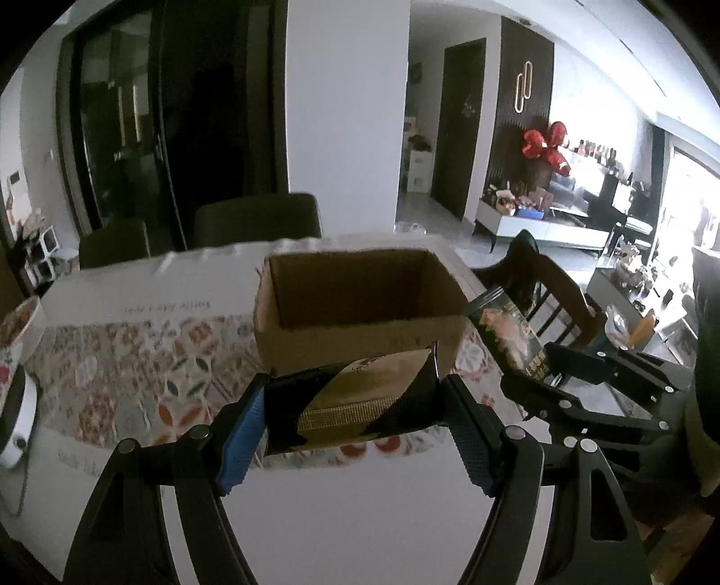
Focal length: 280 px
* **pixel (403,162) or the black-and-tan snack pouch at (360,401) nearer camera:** the black-and-tan snack pouch at (360,401)
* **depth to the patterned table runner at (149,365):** 0.38m
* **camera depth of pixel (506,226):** 2.06m
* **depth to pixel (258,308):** 0.27m
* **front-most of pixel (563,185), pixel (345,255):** pixel (345,255)
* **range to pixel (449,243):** 2.35m
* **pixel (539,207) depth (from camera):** 2.07m
